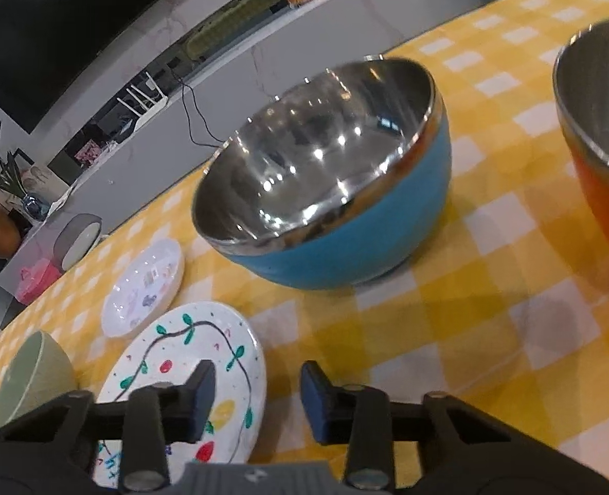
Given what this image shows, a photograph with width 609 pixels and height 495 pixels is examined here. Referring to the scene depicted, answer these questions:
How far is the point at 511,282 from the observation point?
0.137m

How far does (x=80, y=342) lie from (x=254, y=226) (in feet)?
0.800

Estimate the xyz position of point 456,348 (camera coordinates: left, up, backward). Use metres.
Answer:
(-0.058, -0.036, -0.134)

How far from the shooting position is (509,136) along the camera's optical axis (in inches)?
7.28

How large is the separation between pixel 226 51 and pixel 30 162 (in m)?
1.194

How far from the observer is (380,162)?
0.576ft

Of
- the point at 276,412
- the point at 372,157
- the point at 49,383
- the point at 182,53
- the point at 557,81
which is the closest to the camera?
the point at 557,81

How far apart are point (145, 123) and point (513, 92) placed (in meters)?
1.482

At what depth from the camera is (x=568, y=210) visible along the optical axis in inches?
5.47

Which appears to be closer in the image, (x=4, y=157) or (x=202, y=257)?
(x=202, y=257)

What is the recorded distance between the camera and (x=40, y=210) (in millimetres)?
1658

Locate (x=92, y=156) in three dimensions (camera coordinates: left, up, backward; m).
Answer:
(1.059, 0.484, -1.710)

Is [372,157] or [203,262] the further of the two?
[203,262]

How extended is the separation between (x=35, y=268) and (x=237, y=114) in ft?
4.417

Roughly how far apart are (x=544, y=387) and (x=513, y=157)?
0.387 feet

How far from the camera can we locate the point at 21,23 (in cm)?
109.6

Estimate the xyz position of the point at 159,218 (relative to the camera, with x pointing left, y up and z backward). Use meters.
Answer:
(0.147, 0.031, -0.375)

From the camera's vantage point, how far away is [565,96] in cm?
9.1

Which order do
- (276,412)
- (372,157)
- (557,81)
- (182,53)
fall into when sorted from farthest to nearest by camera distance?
(182,53) > (372,157) > (276,412) > (557,81)

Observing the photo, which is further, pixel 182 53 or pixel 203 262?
pixel 182 53

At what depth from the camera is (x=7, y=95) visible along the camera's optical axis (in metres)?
1.297

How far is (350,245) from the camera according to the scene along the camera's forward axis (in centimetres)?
12.6

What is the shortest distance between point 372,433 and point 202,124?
1520 mm
